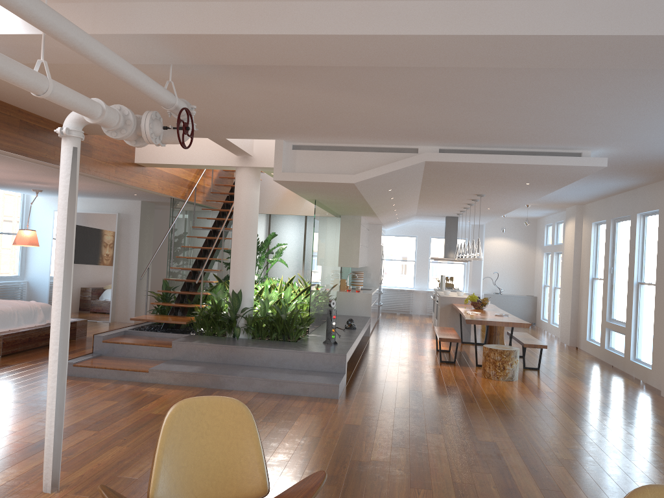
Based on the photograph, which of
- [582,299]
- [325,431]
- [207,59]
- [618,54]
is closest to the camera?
[618,54]

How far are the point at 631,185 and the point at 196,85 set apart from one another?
6.54 metres

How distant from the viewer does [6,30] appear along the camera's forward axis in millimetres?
3207

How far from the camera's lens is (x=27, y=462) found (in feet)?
12.6

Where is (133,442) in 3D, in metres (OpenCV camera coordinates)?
(-1.50, 1.46, 4.34)

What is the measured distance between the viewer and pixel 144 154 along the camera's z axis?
7.59 metres

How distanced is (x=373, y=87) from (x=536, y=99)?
1.20 m

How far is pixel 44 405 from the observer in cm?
519

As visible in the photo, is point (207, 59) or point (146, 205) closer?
point (207, 59)

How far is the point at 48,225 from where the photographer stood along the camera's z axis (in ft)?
36.9

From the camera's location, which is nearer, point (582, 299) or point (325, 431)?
point (325, 431)

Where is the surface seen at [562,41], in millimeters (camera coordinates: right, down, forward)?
(1161, -1044, 2897)

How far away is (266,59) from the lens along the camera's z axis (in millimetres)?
3397

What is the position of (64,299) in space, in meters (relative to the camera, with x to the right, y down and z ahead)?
(-1.63, 0.31, 3.50)

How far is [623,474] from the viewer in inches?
166

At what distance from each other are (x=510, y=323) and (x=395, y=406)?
111 inches

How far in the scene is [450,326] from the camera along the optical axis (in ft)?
35.7

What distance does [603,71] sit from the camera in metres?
3.54

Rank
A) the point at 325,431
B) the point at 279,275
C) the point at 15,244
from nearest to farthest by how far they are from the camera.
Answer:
1. the point at 325,431
2. the point at 15,244
3. the point at 279,275

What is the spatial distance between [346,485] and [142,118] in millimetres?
2692

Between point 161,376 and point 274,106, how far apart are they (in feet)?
10.7

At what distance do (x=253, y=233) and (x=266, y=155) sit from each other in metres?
1.03

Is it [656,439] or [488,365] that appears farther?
[488,365]
